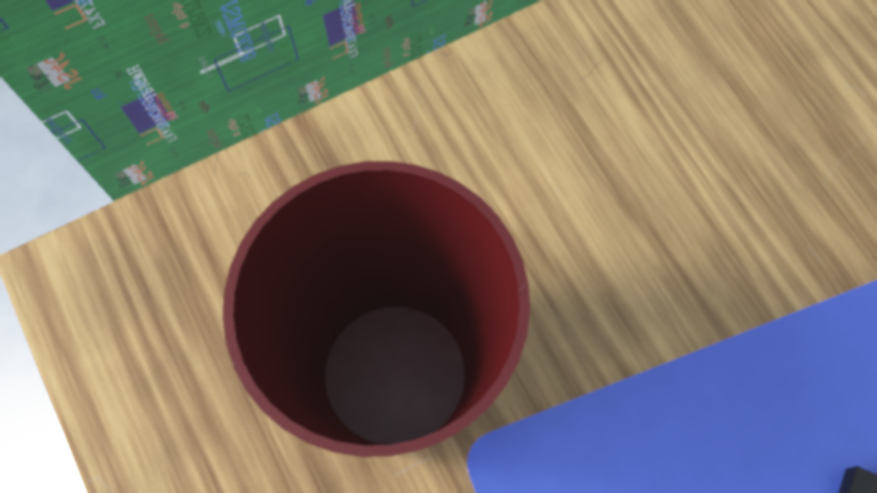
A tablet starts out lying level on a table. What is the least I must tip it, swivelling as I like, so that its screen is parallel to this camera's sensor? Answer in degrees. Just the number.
19
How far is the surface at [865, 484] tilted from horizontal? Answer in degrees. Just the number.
0
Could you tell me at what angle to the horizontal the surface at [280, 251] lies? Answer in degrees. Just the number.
83
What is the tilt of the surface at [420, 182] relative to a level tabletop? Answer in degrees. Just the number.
82
